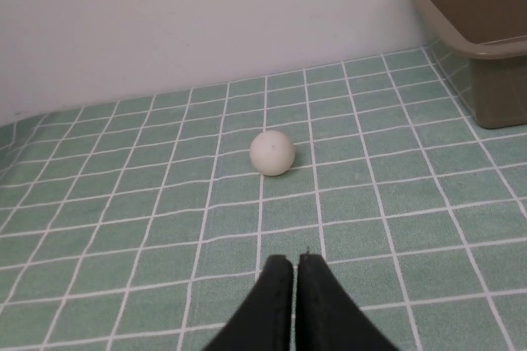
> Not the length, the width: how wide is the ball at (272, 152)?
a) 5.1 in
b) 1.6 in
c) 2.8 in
b
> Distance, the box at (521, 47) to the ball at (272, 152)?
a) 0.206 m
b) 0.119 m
a
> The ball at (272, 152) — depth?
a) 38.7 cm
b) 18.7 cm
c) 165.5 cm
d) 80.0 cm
a
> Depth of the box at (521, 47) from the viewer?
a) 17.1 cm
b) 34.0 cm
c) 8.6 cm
b
